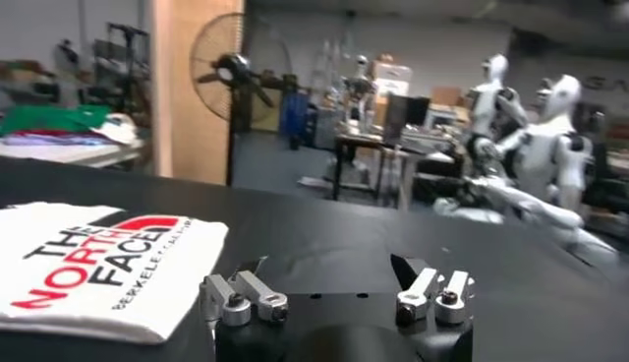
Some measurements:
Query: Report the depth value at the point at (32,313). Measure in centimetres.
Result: Around 29 cm.
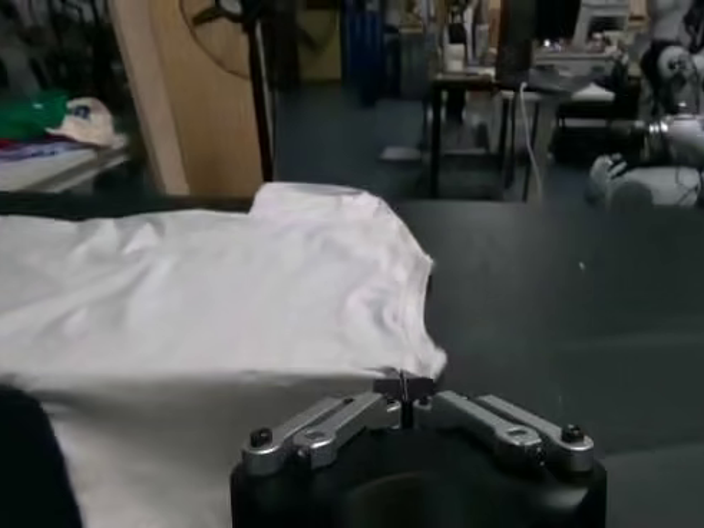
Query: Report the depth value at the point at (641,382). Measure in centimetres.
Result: Around 35 cm.
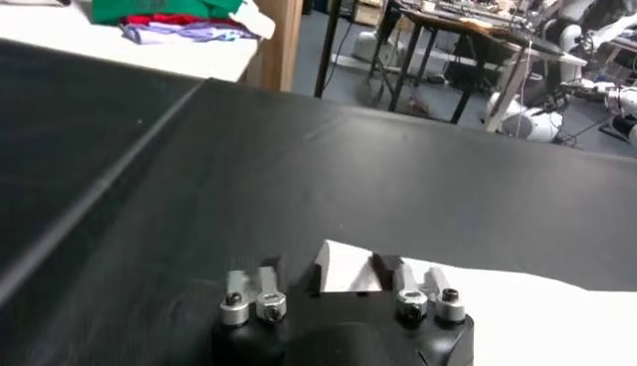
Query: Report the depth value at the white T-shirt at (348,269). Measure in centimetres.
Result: Around 24 cm.
